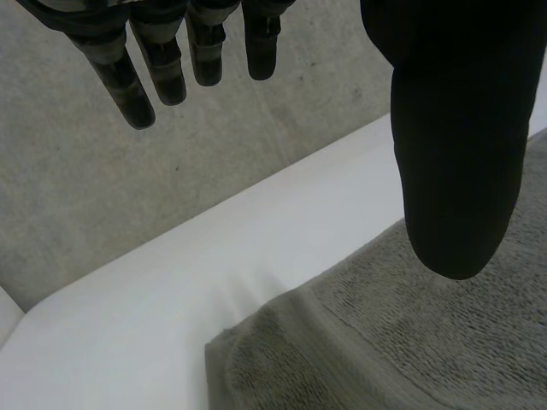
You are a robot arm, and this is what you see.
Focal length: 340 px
**In this photo, does the spot at pixel x=154, y=348 lie less than 0.2 metres from the point the shot was taken from?**
no

**What's the 3D distance the spot at pixel x=154, y=348 to the spot at pixel x=93, y=308? [metres] No need to be exact.**
0.20

**what is distance of the spot at pixel x=277, y=376 to the camera
[metres] No need to be exact.**
0.23

**Estimate the distance between the camera and the spot at pixel x=341, y=43. [metres] No need to be exact.**
0.70

**Is the spot at pixel x=53, y=159 nearer to the point the photo was taken from than the spot at pixel x=93, y=308?**
no

**Could you work out the distance between the spot at pixel x=341, y=43 and the spot at pixel x=207, y=177? [metres] No need to be exact.**
0.40

**How far away does the spot at pixel x=207, y=177 sit from the point where this was shot? [metres] No need to be exact.**
0.66

